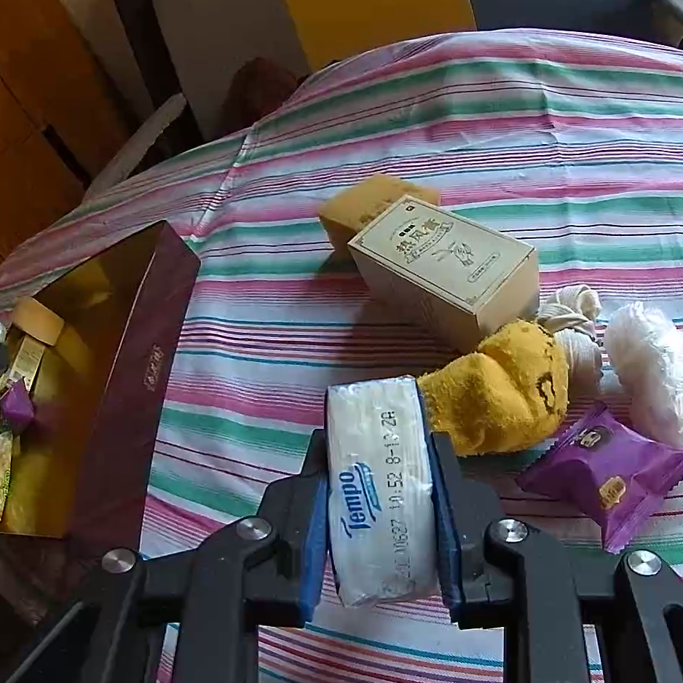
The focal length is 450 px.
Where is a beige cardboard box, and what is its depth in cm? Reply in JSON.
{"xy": [446, 269], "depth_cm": 22.0}
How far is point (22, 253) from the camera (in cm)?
72.7
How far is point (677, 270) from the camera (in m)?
0.228
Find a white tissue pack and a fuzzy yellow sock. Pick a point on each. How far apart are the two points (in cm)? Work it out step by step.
White tissue pack: pixel (381, 486), depth ~ 9.1 cm
Fuzzy yellow sock: pixel (497, 392), depth ~ 16.3 cm
Offset in the image plane ~ 4.5 cm
Depth offset = 16.3 - 9.1 = 7.2 cm
Total distance = sqrt(offset in the image plane**2 + depth offset**2) = sqrt(4.5**2 + 7.2**2) = 8.5 cm
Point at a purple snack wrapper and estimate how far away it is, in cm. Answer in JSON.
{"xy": [608, 472], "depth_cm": 14.7}
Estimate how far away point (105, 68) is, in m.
1.186
